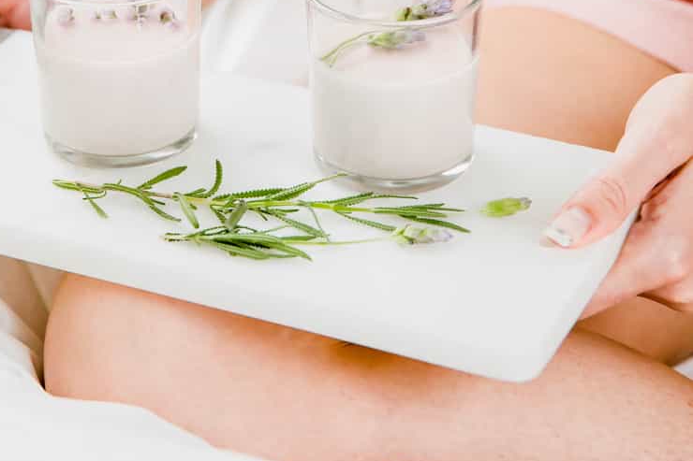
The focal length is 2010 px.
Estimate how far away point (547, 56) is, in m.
0.908
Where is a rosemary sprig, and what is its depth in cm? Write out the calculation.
Position in the image: (275, 211)
Opposite edges: (53, 180), (466, 231)
Apparent span = √((466 − 53)² + (231 − 180)²) = 416 px
Real span ≈ 15.8 cm
Depth = focal length × real span ÷ apparent span = 2010 × 15.8 ÷ 416 = 76.3 cm
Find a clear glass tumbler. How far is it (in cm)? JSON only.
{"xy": [393, 65], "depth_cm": 77.3}
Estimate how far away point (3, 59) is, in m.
0.898
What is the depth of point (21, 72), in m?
0.886
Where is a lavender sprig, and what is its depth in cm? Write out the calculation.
Position in the image: (399, 36)
Opposite edges: (321, 62), (452, 2)
Apparent span = √((452 − 321)² + (62 − 2)²) = 144 px
Real span ≈ 5.6 cm
Depth = focal length × real span ÷ apparent span = 2010 × 5.6 ÷ 144 = 78.2 cm
